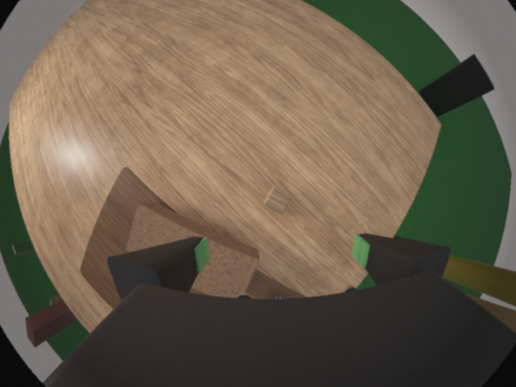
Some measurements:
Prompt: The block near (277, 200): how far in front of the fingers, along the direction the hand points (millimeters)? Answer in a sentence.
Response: The axial distance from the jaws to the block near (277, 200) is 169 mm.

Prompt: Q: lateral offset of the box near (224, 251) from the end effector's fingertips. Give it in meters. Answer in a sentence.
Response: With respect to the gripper tips, the lateral displacement of the box near (224, 251) is 0.069 m left.

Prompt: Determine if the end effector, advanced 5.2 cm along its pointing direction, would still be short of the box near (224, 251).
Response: Yes

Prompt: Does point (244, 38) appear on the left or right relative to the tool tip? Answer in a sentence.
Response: To center on point (244, 38), the arm must translate left.

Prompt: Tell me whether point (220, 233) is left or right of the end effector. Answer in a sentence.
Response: Point (220, 233) is positioned to the gripper's left.

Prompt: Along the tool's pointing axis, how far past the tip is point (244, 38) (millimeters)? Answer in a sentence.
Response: Moving straight along its axis, the tool tip reaches the level of point (244, 38) after 259 mm.

